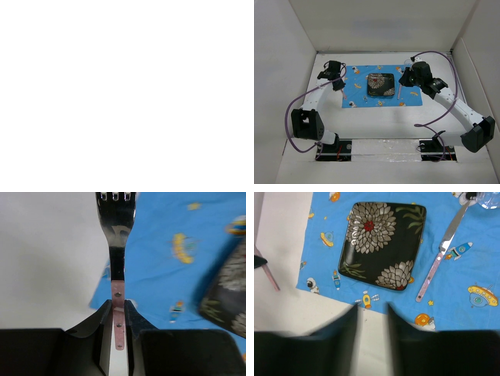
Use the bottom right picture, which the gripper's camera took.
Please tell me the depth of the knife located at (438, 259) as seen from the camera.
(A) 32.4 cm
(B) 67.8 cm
A
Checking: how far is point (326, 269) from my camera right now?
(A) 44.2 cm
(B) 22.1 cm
A
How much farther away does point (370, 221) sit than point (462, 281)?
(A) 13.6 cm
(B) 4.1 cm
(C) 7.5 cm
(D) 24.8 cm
C
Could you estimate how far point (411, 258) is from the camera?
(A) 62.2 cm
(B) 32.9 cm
B
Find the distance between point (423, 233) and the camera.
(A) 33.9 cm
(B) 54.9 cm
A
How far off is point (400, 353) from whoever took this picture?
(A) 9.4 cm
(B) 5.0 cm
B
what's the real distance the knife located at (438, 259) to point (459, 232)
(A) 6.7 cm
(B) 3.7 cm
A
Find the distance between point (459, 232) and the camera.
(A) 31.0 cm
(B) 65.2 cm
A
